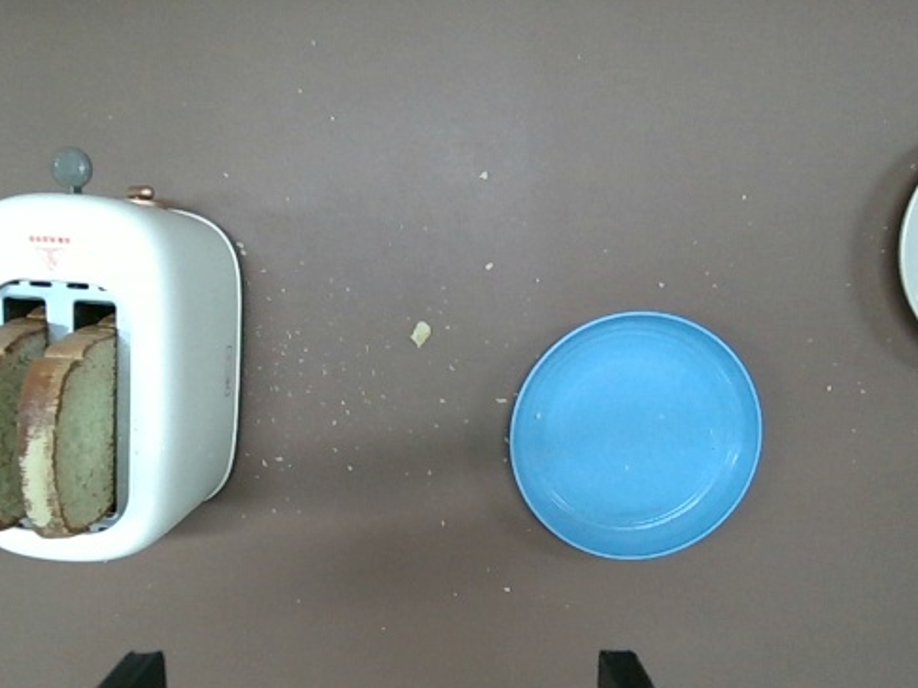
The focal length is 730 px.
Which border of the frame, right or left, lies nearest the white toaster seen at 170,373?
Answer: left
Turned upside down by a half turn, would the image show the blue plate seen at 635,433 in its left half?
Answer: yes
